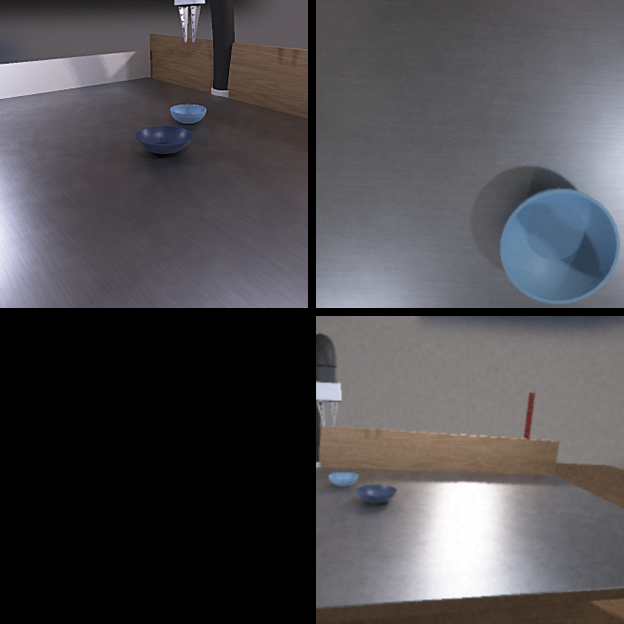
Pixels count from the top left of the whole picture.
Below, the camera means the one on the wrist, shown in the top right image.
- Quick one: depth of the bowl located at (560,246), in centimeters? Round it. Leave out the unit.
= 38
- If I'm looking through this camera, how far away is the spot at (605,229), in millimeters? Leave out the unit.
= 358
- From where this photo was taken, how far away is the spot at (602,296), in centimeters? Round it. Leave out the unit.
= 39
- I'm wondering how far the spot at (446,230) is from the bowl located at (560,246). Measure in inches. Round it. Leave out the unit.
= 4
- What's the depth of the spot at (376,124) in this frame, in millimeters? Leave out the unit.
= 373
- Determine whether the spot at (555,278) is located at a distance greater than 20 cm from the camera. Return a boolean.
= True
